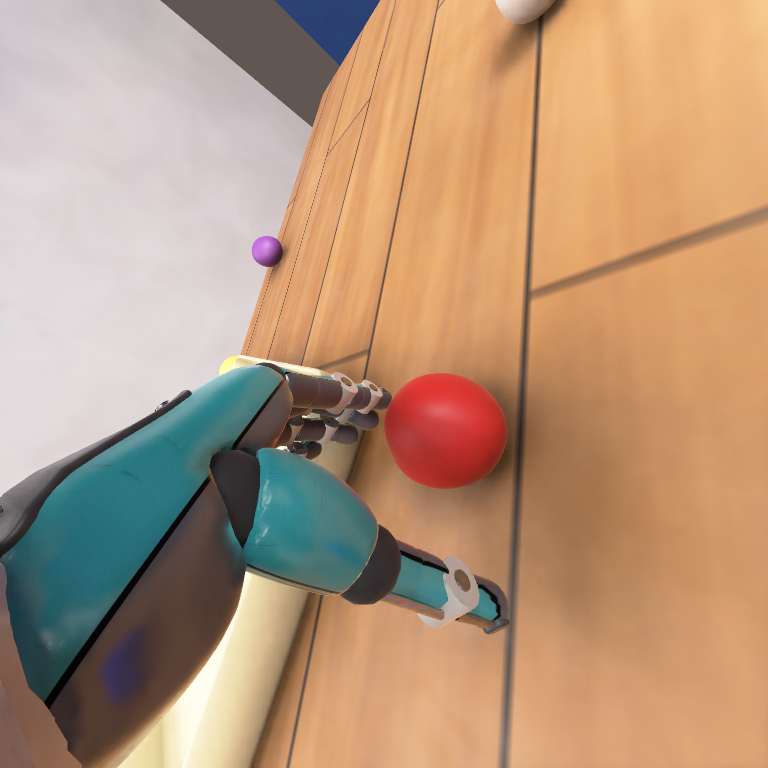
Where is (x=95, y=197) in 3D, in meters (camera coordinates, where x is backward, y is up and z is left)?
(-1.430, 0.788, 1.220)

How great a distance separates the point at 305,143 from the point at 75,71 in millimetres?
1091

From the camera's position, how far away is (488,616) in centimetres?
7.9

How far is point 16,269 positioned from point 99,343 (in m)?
0.353

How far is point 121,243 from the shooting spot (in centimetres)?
146.6

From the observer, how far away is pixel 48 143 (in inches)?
53.47

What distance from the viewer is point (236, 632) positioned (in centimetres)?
15.0

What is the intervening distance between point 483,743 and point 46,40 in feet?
8.049

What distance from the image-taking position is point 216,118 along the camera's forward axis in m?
1.801

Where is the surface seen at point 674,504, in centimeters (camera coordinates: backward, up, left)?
(-7.7, -2.7, -6.6)

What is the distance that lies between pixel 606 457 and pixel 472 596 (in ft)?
0.167

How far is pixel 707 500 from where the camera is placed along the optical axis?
7.3cm

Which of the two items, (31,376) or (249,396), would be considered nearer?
(249,396)

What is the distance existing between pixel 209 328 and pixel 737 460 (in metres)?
1.844

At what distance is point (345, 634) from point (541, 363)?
13.7 cm

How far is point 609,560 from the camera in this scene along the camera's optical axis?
83 millimetres

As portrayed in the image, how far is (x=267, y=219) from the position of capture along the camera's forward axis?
1.908m

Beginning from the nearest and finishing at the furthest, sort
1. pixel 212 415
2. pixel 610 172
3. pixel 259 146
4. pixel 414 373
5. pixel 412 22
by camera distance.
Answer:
pixel 212 415 < pixel 610 172 < pixel 414 373 < pixel 412 22 < pixel 259 146

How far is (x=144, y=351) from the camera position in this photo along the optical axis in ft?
4.813

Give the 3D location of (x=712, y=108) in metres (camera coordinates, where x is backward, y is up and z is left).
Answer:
(-0.097, 0.079, -0.094)

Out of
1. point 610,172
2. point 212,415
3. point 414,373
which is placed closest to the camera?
point 212,415

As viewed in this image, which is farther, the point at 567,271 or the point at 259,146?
the point at 259,146

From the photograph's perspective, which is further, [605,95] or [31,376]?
[31,376]
